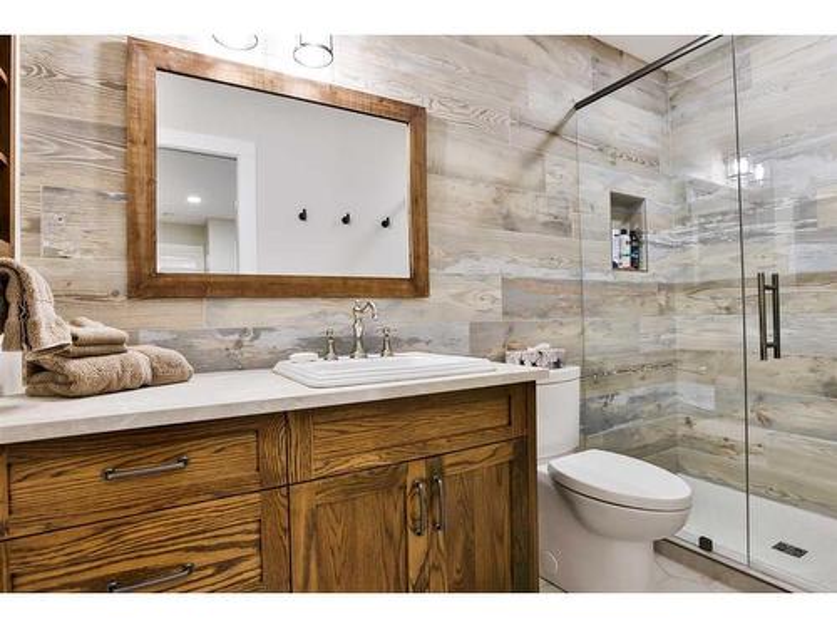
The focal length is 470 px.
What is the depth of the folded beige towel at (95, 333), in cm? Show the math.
Opposite edges: (70, 334), (128, 334)
Real size ≈ 12.2 cm
Size in the image = 128 − 70 = 58 px
Distance = focal length × real size ÷ size in the image = 470 × 12.2 ÷ 58 = 98.9 cm
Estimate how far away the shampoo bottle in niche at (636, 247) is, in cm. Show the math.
Opposite edges: (635, 229), (636, 270)
Real size ≈ 20.1 cm
Size in the image = √((636 − 635)² + (270 − 229)²) = 41 px
Distance = focal length × real size ÷ size in the image = 470 × 20.1 ÷ 41 = 230.4 cm
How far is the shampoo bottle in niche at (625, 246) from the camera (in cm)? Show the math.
Opposite edges: (624, 229), (624, 269)
Real size ≈ 19.5 cm
Size in the image = 269 − 229 = 40 px
Distance = focal length × real size ÷ size in the image = 470 × 19.5 ÷ 40 = 229.1 cm
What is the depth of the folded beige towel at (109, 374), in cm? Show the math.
Opposite edges: (25, 382), (190, 364)
Real size ≈ 33.8 cm
Size in the image = √((190 − 25)² + (382 − 364)²) = 166 px
Distance = focal length × real size ÷ size in the image = 470 × 33.8 ÷ 166 = 95.7 cm
